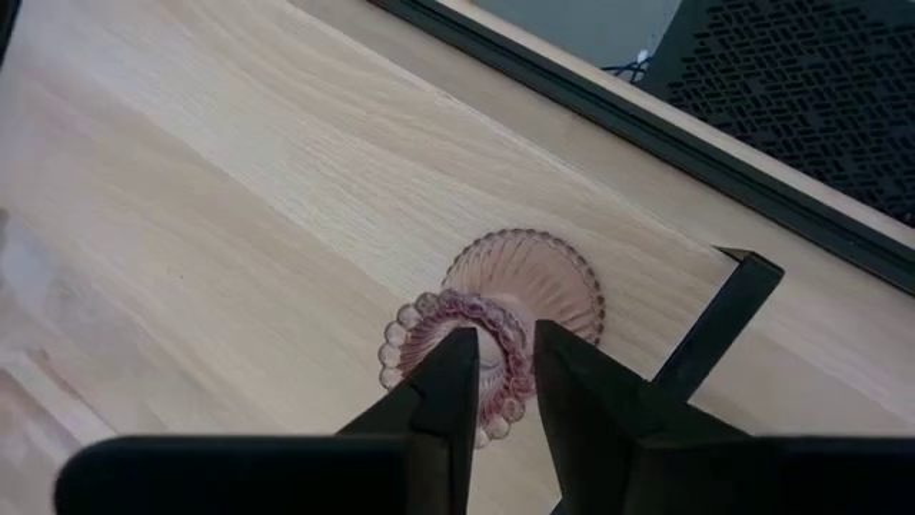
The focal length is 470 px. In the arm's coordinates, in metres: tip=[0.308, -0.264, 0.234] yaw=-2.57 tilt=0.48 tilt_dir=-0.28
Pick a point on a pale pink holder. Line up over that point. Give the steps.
Pale pink holder: pixel (532, 259)
Going straight down, the gripper lands at: (556, 305)
Error right in the picture ≈ -0.007 m
Error up in the picture ≈ 0.019 m
Picture right, in the arm's axes = (cos(yaw), sin(yaw)) = (cos(-2.57), sin(-2.57)) = (-0.841, -0.541)
Picture up, in the arm's axes = (-sin(yaw), cos(yaw)) = (0.541, -0.841)
Move = error right × picture right + error up × picture up = -0.007 × (-0.841, -0.541) + 0.019 × (0.541, -0.841) = (0.016, -0.012) m
Target = tip + move = (0.308, -0.264) + (0.016, -0.012) = (0.324, -0.276) m
Length of the move = √(0.016² + (-0.012)²) = 0.02000 m
Already lined up (within 0.02 m)? 0.02000 ≥ 0.02, so no
